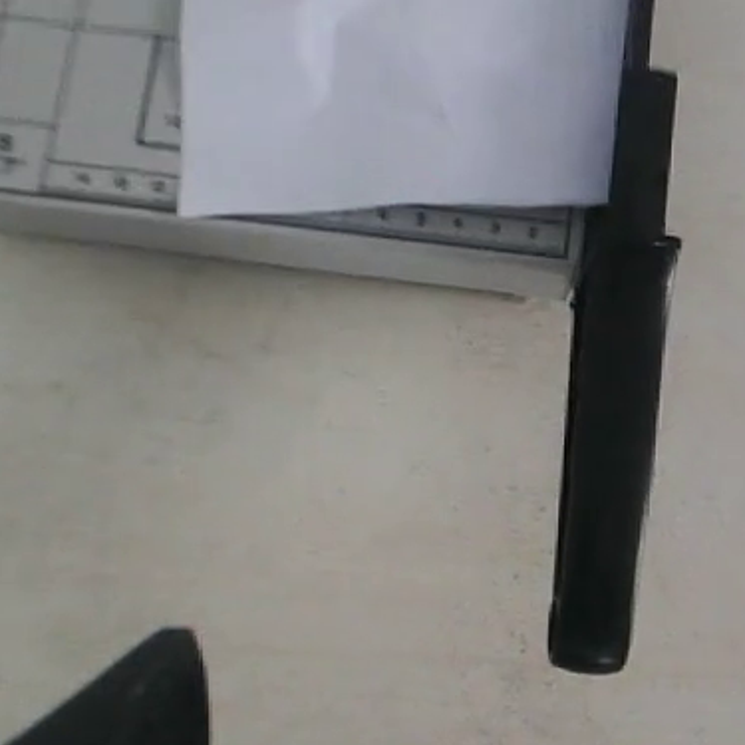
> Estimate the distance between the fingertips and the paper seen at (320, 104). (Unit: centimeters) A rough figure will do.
19 cm
